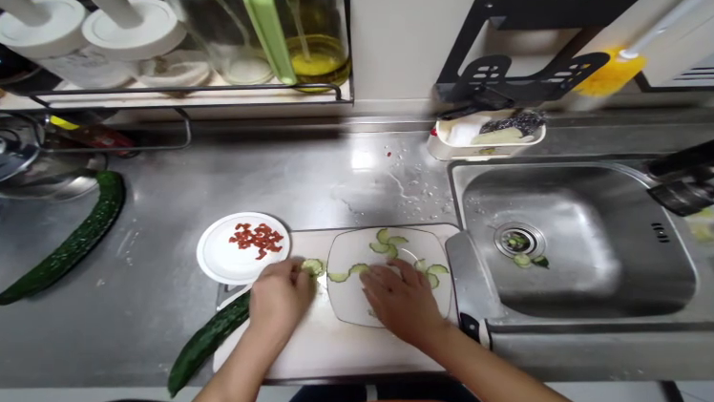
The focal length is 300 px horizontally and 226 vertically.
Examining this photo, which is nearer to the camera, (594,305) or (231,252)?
(231,252)

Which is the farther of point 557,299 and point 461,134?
point 557,299

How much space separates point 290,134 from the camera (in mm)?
581

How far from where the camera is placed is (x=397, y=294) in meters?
0.404

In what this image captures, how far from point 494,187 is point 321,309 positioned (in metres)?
0.530

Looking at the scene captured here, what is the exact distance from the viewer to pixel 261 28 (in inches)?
7.19

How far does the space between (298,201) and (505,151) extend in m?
0.385

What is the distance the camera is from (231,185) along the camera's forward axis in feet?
1.847

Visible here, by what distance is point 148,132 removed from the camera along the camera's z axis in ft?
1.949

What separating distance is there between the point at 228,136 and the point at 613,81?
2.071 ft

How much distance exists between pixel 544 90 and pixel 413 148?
0.771ft

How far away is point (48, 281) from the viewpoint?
1.611 feet

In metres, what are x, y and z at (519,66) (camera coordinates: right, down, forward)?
(0.231, -0.254, 0.416)

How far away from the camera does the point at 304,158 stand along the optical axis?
1.882 ft

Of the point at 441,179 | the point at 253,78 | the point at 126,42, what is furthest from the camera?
the point at 441,179

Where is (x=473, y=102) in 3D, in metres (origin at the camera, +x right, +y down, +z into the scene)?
(0.158, -0.179, 0.402)

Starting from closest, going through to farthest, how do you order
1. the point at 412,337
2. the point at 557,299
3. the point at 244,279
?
the point at 412,337 < the point at 244,279 < the point at 557,299

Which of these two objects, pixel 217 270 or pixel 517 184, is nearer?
pixel 217 270

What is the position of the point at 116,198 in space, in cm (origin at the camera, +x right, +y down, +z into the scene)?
(-43.0, -0.6, 52.7)

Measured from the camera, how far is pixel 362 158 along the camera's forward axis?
569 mm

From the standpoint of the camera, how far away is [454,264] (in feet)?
1.629

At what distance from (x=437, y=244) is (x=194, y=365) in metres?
0.405

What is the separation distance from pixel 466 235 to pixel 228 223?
39.7 cm
